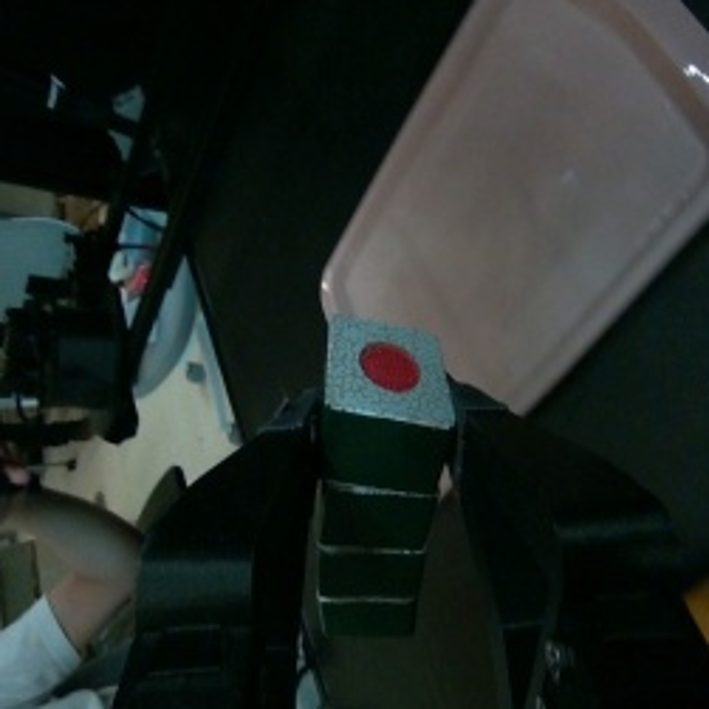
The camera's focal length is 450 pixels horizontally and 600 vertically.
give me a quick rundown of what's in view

Black gripper jaws are around a stack of dark green blocks, and the end one has a pale face with a red dot. A pinkish tray sits on a dark surface beyond them. Off to the left there's a cluttered background with black equipment and someone's bare arm.

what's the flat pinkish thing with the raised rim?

It looks like a shallow pink plastic tray.

If I'm looking through this camera, how far away is the spot at pixel (43, 326)?

around 53.1 cm

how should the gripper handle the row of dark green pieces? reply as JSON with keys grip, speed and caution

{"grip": "firm, even pressure from both sides", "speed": "slow", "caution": "keep the pieces aligned so none slip out of the stack"}

Could you estimate how far the plate at (549, 185) is from the camera?

around 21.5 cm

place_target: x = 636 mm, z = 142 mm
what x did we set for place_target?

The x for place_target is 636 mm.

Determine the distance from the spot at pixel (88, 170) to the spot at pixel (224, 566).

around 71.1 cm

